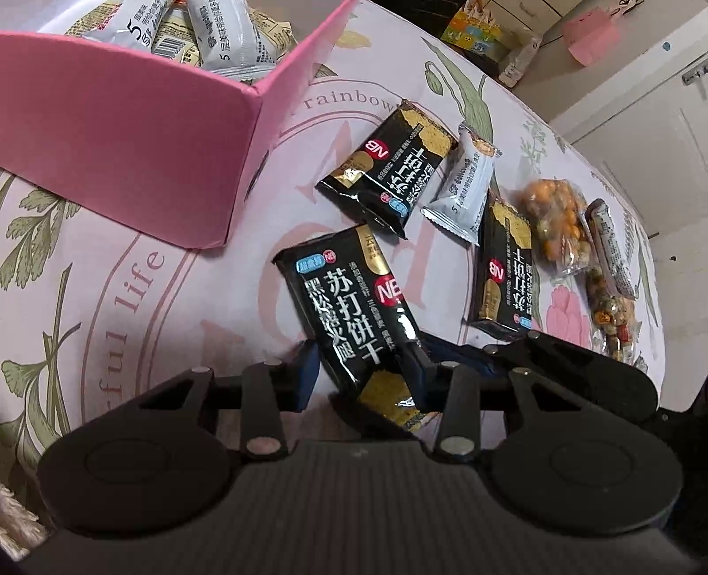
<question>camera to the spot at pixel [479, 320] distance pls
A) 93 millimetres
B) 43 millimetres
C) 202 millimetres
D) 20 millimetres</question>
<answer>C</answer>
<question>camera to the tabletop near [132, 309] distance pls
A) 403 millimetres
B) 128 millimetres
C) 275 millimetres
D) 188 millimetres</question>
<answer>B</answer>
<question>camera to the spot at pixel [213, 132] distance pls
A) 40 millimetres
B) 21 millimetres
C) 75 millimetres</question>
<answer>C</answer>
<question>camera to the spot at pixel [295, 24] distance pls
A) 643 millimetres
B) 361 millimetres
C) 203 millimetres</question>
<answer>C</answer>
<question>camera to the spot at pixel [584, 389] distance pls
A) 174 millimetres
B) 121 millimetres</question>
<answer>B</answer>
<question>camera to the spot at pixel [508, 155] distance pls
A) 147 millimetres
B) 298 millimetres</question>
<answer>B</answer>
